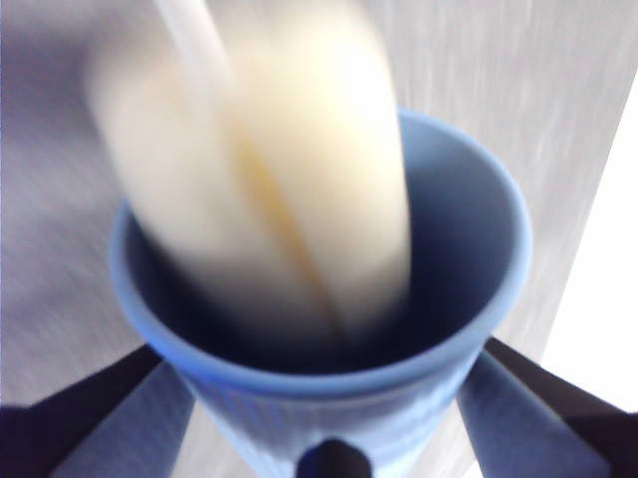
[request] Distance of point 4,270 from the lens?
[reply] In this image, the depth of point 4,270 is roughly 134mm.
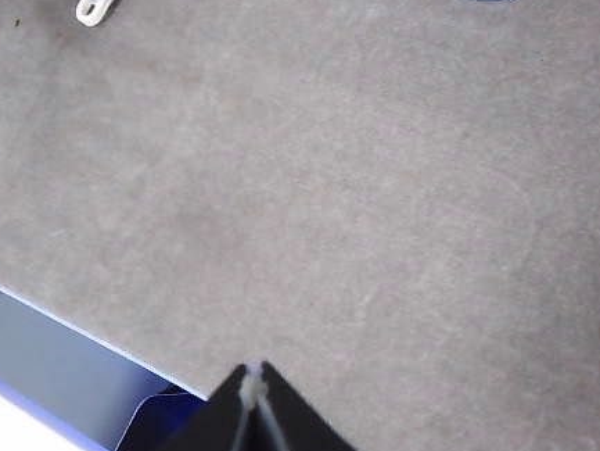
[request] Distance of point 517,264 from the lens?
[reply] In this image, the depth of point 517,264 is roughly 291mm.
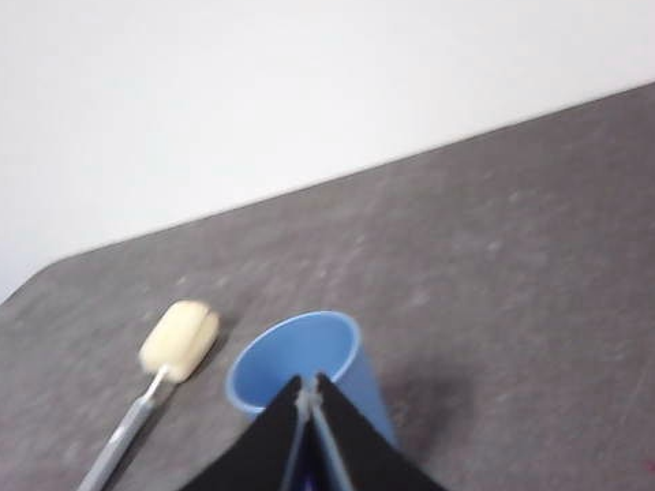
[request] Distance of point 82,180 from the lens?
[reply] In this image, the depth of point 82,180 is roughly 969mm.
